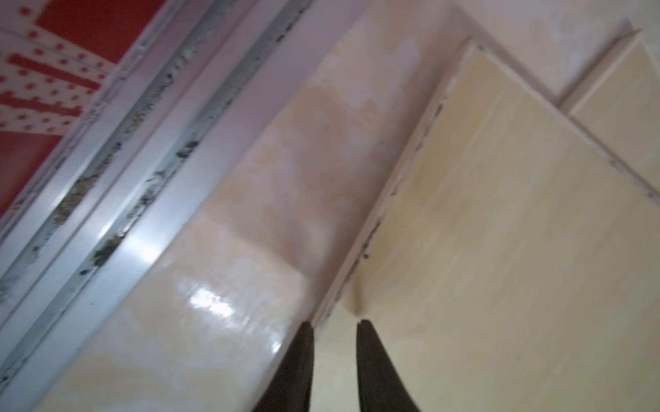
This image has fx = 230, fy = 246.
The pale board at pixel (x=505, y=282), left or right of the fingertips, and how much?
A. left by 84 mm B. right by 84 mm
B. right by 84 mm
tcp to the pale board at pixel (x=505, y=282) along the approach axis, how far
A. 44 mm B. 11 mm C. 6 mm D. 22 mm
D. 22 mm
